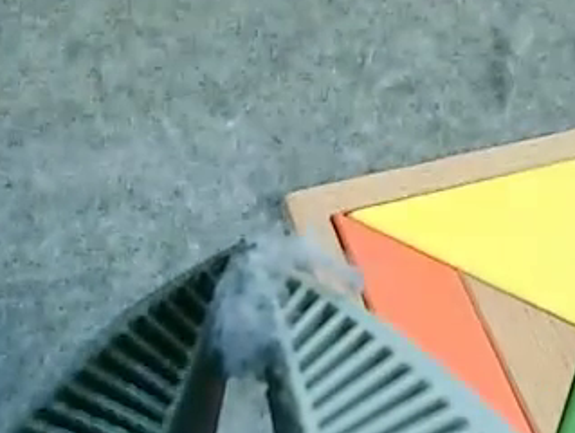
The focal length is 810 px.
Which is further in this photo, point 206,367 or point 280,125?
point 280,125

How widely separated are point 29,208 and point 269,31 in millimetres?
98

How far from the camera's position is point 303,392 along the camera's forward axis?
3.90 inches

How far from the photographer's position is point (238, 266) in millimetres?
124

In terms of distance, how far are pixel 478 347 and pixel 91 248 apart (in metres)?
0.103

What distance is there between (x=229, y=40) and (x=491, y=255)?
0.109m

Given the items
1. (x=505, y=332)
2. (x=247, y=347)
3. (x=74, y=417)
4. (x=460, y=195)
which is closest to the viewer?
(x=74, y=417)

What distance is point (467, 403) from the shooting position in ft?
0.309

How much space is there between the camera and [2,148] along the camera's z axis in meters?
0.231

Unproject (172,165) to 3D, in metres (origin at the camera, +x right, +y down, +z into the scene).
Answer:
(-0.033, -0.015, 0.234)

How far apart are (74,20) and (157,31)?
0.027 m

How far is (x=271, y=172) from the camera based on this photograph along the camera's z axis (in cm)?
23.6

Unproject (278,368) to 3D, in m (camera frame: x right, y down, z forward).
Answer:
(-0.001, 0.020, 0.108)

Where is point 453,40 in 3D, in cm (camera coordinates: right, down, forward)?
(5.6, -5.9, 27.2)

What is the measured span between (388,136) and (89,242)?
0.309ft

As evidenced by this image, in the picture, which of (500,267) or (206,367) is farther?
(500,267)

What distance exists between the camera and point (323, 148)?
0.242m

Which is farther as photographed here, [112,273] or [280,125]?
[280,125]

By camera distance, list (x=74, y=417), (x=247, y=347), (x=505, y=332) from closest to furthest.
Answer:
(x=74, y=417) < (x=247, y=347) < (x=505, y=332)

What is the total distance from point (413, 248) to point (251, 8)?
10.5 centimetres

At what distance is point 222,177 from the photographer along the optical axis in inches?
9.18

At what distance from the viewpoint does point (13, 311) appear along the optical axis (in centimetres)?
20.6

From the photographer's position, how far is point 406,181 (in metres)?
0.229
